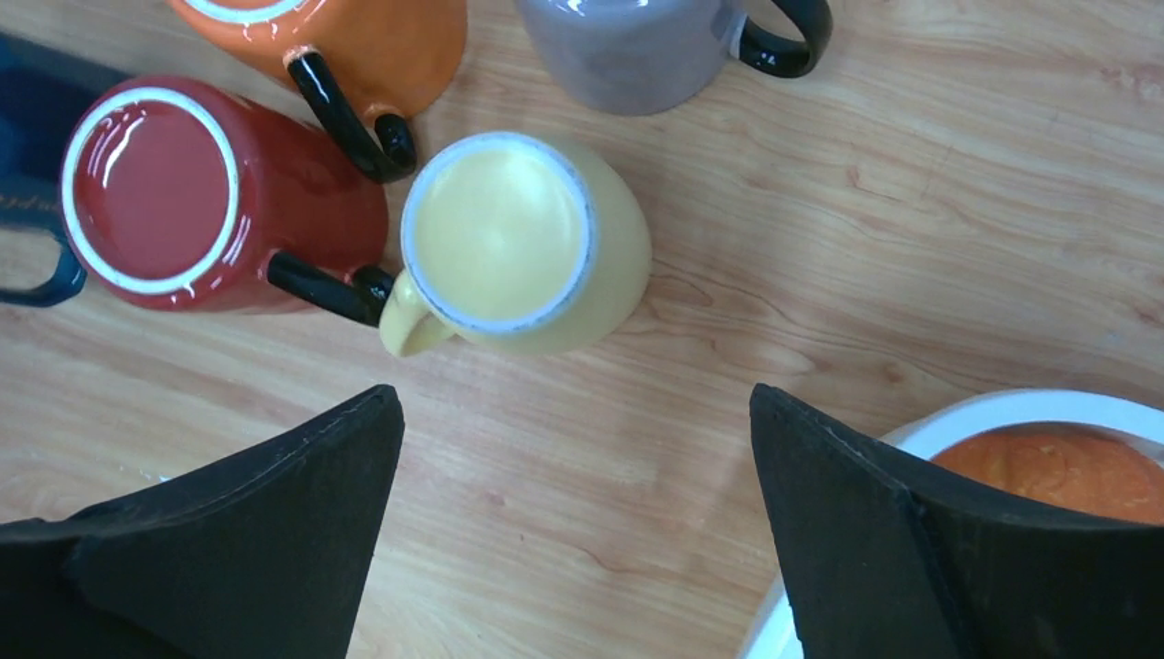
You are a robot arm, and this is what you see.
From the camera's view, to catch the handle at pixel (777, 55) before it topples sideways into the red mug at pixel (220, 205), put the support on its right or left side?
left
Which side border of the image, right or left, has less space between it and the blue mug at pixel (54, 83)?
left
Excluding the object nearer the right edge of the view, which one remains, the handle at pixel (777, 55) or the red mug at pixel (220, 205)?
the red mug
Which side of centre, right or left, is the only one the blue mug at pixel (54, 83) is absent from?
right
